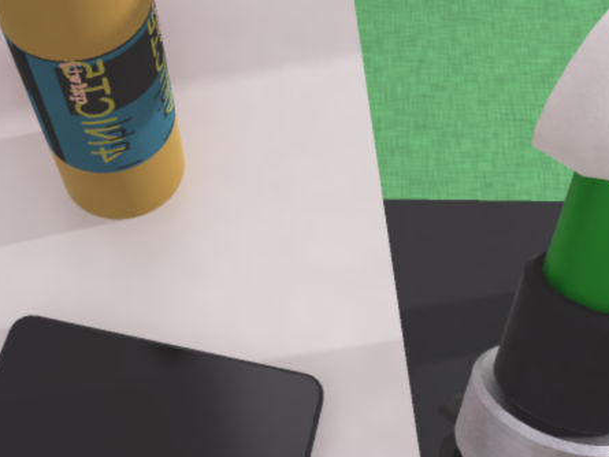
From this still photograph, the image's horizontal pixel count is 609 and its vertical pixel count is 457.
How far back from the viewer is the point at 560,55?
2.202 m

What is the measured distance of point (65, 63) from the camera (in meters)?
0.369

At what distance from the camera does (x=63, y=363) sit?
422mm

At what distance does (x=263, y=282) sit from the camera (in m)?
0.451

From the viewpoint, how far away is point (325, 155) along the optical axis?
0.486 meters

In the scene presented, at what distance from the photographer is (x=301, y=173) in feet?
1.577

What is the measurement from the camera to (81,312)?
443mm

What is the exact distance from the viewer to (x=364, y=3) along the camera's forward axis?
7.478 ft

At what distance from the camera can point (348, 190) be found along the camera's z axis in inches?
18.72
